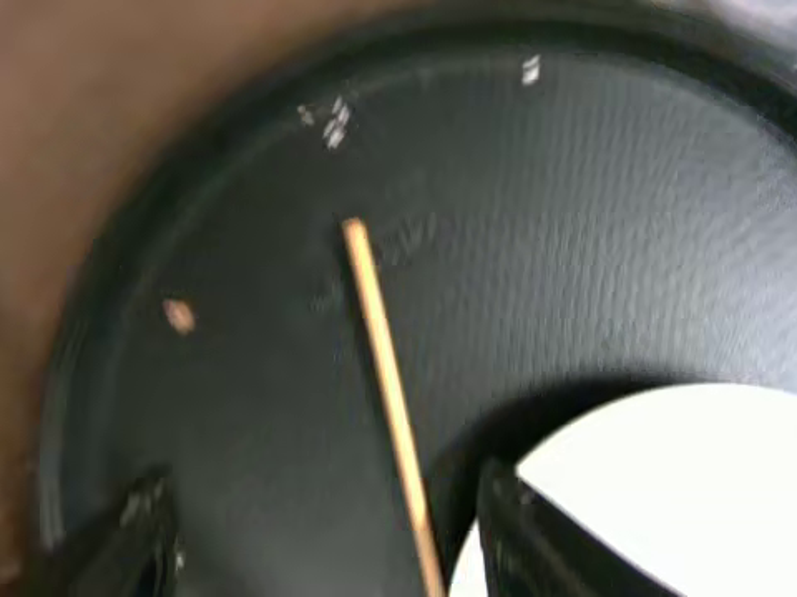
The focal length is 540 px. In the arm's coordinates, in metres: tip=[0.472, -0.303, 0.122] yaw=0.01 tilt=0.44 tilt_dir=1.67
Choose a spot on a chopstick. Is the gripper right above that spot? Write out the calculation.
Chopstick: at (391, 398)
Going straight down, the gripper lands at: (343, 378)
Offset right in the image ≈ 0.018 m
Offset up in the image ≈ -0.007 m
Image right, in the arm's axes = (cos(yaw), sin(yaw)) = (cos(0.01), sin(0.01)) = (1.000, 0.010)
Image up, in the arm's axes = (-sin(yaw), cos(yaw)) = (-0.010, 1.000)
Move = offset right × image right + offset up × image up = 0.018 × (1.000, 0.010) + (-0.007) × (-0.010, 1.000) = (0.018, -0.007) m
Target = tip + move = (0.472, -0.303) + (0.018, -0.007) = (0.490, -0.310) m
Length of the move = √(0.018² + (-0.007)²) = 0.019 m
Lined up (within 0.02 m)? 0.019 < 0.02, so yes
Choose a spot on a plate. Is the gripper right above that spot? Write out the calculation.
Plate: at (698, 498)
Going straight down, the gripper lands at: (343, 378)
Offset right in the image ≈ 0.142 m
Offset up in the image ≈ -0.046 m
Image right, in the arm's axes = (cos(yaw), sin(yaw)) = (cos(0.01), sin(0.01)) = (1.000, 0.010)
Image up, in the arm's axes = (-sin(yaw), cos(yaw)) = (-0.010, 1.000)
Move = offset right × image right + offset up × image up = 0.142 × (1.000, 0.010) + (-0.046) × (-0.010, 1.000) = (0.142, -0.045) m
Target = tip + move = (0.472, -0.303) + (0.142, -0.045) = (0.614, -0.348) m
Length of the move = √(0.142² + (-0.045)²) = 0.149 m
Lined up (within 0.02 m)? 0.149 ≥ 0.02, so no
